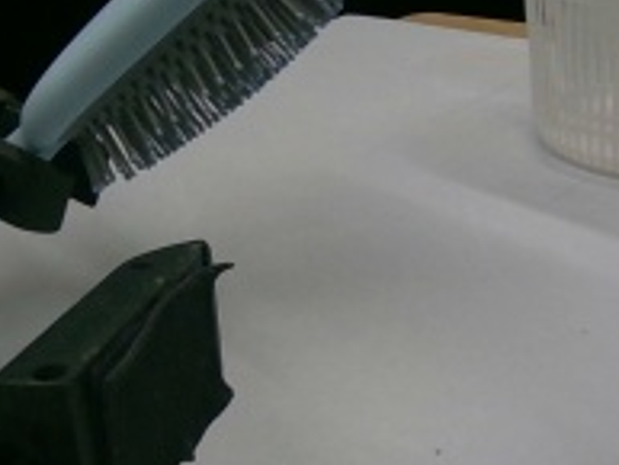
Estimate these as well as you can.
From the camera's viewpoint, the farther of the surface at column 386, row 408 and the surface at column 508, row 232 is the surface at column 508, row 232.
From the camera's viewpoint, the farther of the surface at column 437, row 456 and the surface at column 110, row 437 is the surface at column 437, row 456.
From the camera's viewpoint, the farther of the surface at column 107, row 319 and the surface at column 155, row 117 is the surface at column 155, row 117.
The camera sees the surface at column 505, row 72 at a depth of 0.48 m.
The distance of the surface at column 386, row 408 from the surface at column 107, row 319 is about 0.15 m.
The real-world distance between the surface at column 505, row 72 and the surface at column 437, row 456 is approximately 0.35 m.
